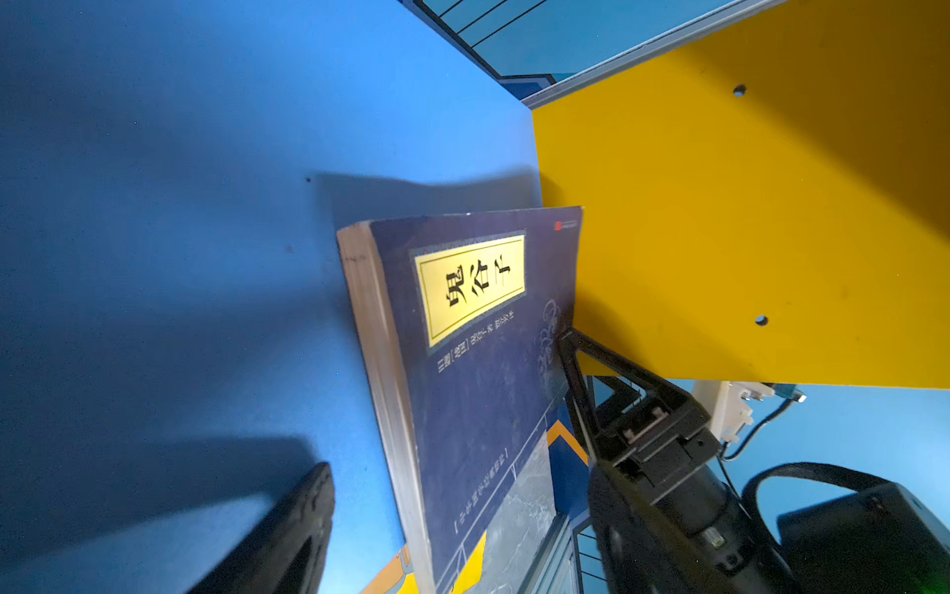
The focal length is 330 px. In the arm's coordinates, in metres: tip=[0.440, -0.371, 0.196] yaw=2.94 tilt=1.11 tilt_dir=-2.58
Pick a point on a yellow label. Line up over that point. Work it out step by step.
Yellow label: pixel (471, 287)
Spot straight below the gripper: (403, 470)
Error right in the picture ~ 0.023 m
Error up in the picture ~ 0.058 m
Picture right, in the arm's axes = (cos(yaw), sin(yaw)) = (cos(2.94), sin(2.94)) = (-0.980, 0.200)
Picture up, in the arm's axes = (-sin(yaw), cos(yaw)) = (-0.200, -0.980)
Move = error right * picture right + error up * picture up = 0.023 * (-0.980, 0.200) + 0.058 * (-0.200, -0.980) = (-0.034, -0.052) m
Goal = tip + move = (0.440, -0.371) + (-0.034, -0.052) = (0.406, -0.423) m
Length of the move = sqrt((-0.034)**2 + (-0.052)**2) = 0.062 m
Lined up to begin with (within 0.02 m)? 0.062 >= 0.02, so no
